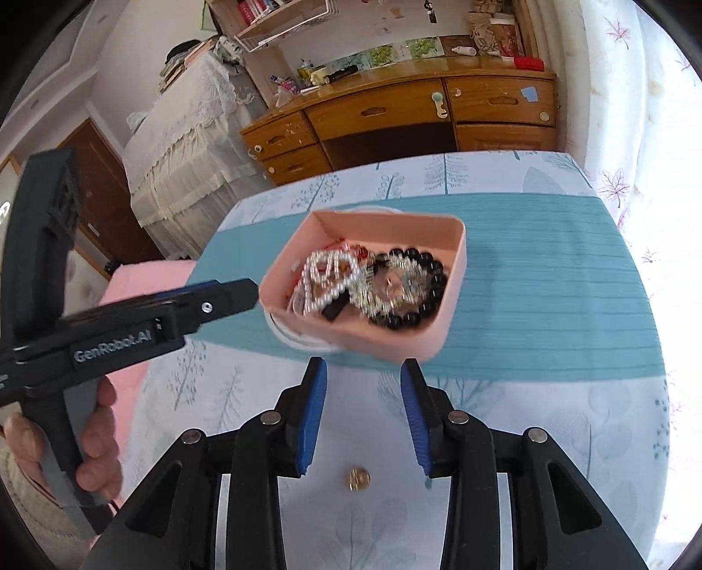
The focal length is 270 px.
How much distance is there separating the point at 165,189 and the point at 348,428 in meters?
1.742

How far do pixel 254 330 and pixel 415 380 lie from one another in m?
0.241

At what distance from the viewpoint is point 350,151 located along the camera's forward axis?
0.914 meters

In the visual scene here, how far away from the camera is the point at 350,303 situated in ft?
0.842

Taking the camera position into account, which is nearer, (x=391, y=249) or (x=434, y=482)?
(x=434, y=482)

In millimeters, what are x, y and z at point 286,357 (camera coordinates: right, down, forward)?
(-76, 54, 255)

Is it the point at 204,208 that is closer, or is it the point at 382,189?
the point at 382,189

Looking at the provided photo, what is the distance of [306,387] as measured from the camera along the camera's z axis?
0.095 m

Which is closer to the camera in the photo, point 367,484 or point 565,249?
point 367,484

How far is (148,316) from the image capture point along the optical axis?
0.076 m

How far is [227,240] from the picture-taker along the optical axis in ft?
1.469

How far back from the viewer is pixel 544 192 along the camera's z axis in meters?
0.260

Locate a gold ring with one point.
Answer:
(359, 479)

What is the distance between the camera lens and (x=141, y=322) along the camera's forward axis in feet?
0.239

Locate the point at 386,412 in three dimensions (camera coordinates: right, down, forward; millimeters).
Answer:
(18, 85, 194)

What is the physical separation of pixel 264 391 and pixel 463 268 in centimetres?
21.9

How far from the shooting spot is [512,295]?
0.209 meters

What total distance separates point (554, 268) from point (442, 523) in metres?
0.234
